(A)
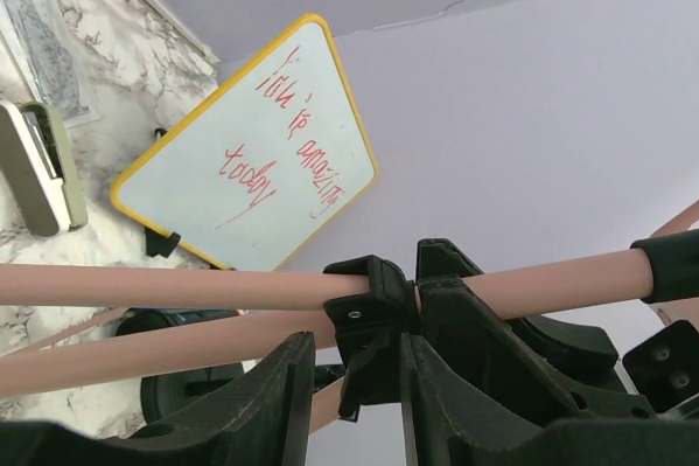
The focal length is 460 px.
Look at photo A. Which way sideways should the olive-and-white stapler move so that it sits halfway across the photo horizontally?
right
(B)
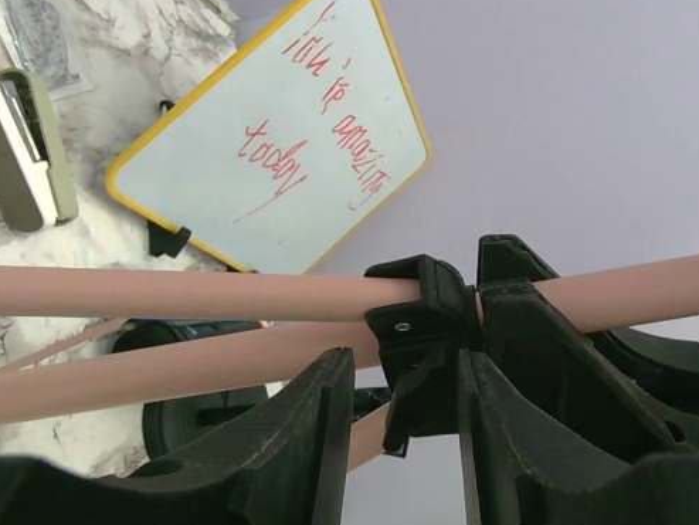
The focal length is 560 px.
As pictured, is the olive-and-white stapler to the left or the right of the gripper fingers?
left
